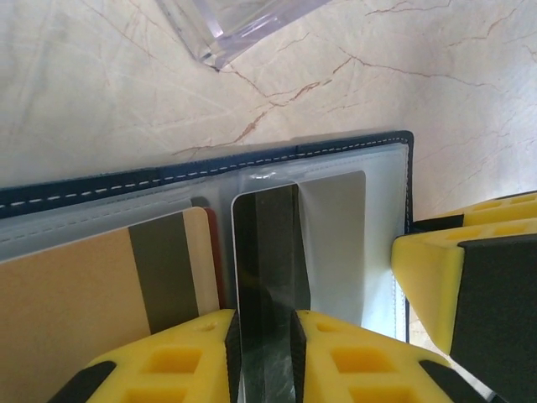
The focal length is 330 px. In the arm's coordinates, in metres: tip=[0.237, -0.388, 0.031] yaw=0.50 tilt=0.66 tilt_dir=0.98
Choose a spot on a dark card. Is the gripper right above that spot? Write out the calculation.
Dark card: at (264, 252)
Spot straight below the gripper: (256, 319)
Error right in the picture ≈ 0.003 m
Error up in the picture ≈ 0.020 m
Picture right, in the arm's axes = (cos(yaw), sin(yaw)) = (cos(0.50), sin(0.50)) = (0.878, 0.479)
Picture up, in the arm's axes = (-sin(yaw), cos(yaw)) = (-0.479, 0.878)
Move = error right × picture right + error up × picture up = 0.003 × (0.878, 0.479) + 0.020 × (-0.479, 0.878) = (-0.007, 0.019) m
New position = tip + move = (0.237, -0.388) + (-0.007, 0.019) = (0.230, -0.369) m
Distance to move = √((-0.007)² + 0.019²) = 0.02025 m
Lined up (within 0.02 m)? 0.02025 ≥ 0.02, so no
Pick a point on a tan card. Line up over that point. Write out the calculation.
Tan card: at (75, 302)
Spot straight below the gripper: (256, 319)
Error right in the picture ≈ -0.045 m
Error up in the picture ≈ 0.018 m
Picture right, in the arm's axes = (cos(yaw), sin(yaw)) = (cos(0.50), sin(0.50)) = (0.878, 0.479)
Picture up, in the arm's axes = (-sin(yaw), cos(yaw)) = (-0.479, 0.878)
Move = error right × picture right + error up × picture up = -0.045 × (0.878, 0.479) + 0.018 × (-0.479, 0.878) = (-0.048, -0.006) m
New position = tip + move = (0.237, -0.388) + (-0.048, -0.006) = (0.189, -0.394) m
Distance to move = √((-0.048)² + (-0.006)²) = 0.048 m
Lined up before moving (within 0.02 m)? 0.048 ≥ 0.02, so no
